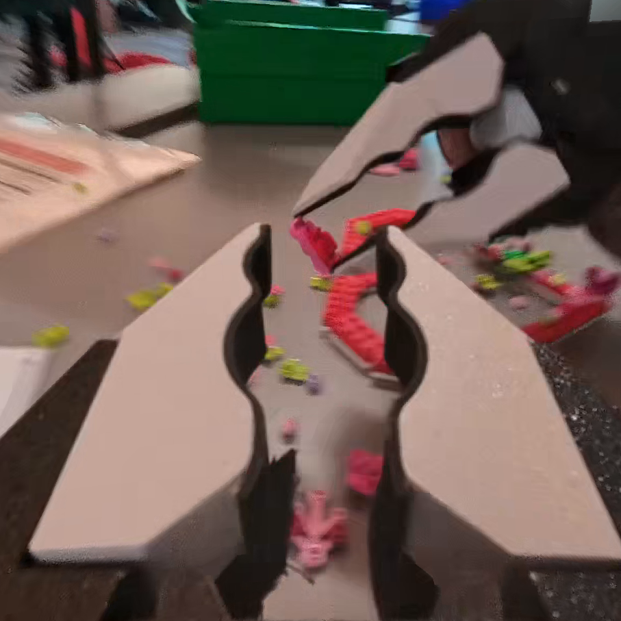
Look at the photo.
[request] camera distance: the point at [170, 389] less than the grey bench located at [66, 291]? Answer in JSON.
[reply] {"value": true}
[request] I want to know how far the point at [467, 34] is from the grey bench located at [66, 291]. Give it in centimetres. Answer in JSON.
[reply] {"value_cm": 24.5}
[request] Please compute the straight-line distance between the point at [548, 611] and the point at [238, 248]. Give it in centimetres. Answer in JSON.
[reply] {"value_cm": 8.7}
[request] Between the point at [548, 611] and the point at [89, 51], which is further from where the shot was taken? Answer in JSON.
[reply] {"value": "point at [89, 51]"}
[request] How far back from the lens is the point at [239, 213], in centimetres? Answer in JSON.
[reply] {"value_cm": 41.6}
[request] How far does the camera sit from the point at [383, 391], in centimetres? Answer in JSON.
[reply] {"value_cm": 26.9}
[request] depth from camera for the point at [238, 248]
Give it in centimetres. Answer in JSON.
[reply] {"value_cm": 12.1}
